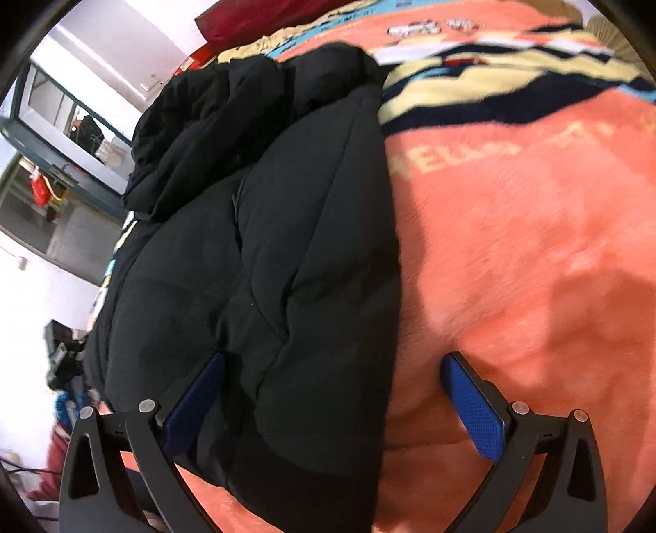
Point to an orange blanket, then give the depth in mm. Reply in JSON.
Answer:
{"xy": [513, 246], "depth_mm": 88}

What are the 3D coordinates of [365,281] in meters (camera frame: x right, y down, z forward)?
(0.011, 0.001, 0.089)

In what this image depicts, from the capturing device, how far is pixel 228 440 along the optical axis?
7.8 cm

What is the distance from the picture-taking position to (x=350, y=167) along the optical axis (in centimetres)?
10.9

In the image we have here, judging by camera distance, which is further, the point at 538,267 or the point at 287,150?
the point at 287,150

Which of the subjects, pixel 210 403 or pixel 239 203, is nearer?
pixel 210 403

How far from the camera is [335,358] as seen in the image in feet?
0.261

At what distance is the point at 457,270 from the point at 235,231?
0.113 metres

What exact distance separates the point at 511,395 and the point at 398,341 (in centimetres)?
5.1

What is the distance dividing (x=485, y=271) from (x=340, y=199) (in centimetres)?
6.6

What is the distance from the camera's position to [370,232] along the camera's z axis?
94 millimetres

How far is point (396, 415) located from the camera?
0.084 m

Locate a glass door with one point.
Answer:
(53, 135)

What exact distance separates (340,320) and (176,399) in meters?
0.063

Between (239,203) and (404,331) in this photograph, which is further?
(239,203)

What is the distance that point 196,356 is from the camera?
100mm

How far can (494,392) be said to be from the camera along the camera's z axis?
6.4cm

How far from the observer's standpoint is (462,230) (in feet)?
0.324

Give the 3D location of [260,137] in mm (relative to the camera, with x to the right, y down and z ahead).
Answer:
(-68, -134, 205)
